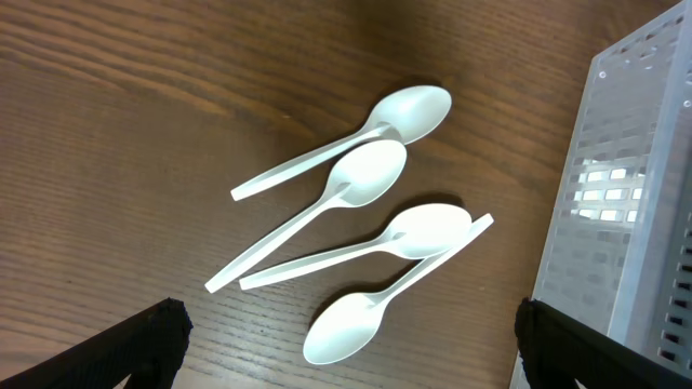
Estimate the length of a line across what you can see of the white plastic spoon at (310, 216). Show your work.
Actual size ≈ 15.6 cm
Edge pixels: (228, 282), (402, 144)
Apparent size = √((402 − 228)² + (282 − 144)²) = 222 px
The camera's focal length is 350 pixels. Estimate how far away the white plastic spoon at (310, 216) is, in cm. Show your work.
Distance = focal length × actual size ÷ apparent size = 350 × 15.6 ÷ 222 = 24.6 cm
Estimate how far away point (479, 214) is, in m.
0.268
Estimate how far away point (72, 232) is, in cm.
23.6
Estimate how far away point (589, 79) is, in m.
0.274
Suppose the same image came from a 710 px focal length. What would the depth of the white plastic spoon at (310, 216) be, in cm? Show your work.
Distance = focal length × actual size ÷ apparent size = 710 × 15.6 ÷ 222 = 49.9 cm
